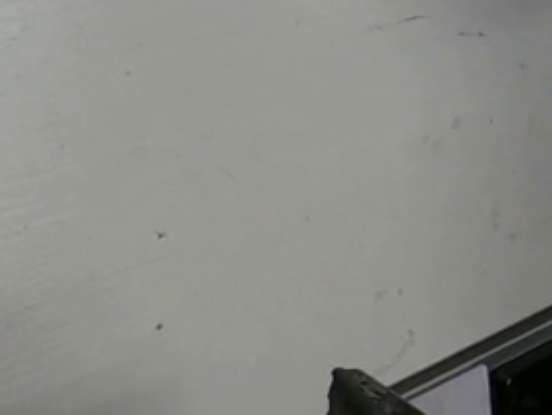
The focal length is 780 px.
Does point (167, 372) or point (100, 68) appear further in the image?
point (167, 372)

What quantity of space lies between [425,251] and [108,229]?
0.158 m

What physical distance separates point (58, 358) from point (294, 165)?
123 mm

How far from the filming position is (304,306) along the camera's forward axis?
330mm

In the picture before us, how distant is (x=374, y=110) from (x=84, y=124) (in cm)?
13.2

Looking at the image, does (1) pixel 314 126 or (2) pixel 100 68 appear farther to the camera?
(1) pixel 314 126

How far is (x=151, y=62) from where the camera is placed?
0.932 feet

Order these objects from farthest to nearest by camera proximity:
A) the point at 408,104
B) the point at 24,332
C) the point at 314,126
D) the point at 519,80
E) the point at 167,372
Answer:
the point at 519,80, the point at 408,104, the point at 314,126, the point at 167,372, the point at 24,332

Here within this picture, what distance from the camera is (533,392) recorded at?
0.408 m

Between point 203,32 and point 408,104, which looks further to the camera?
point 408,104

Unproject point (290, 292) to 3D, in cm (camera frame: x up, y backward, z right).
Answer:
(-3.6, -32.5, 0.6)

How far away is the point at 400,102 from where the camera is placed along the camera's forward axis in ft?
1.161

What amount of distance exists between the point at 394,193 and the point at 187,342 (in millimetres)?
117

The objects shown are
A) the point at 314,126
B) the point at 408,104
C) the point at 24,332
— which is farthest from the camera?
the point at 408,104

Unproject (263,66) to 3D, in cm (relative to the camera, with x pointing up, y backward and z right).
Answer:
(5.4, -31.2, -0.6)

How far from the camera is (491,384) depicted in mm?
397

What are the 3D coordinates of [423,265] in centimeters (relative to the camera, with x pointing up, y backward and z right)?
(-2.7, -36.8, 6.7)

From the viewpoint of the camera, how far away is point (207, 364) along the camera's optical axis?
0.994ft

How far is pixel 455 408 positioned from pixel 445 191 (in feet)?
0.344

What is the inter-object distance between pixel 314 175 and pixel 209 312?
2.86 inches

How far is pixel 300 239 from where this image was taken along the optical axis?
0.326m

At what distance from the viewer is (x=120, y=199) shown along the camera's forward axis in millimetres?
278

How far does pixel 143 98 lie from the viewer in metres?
0.282
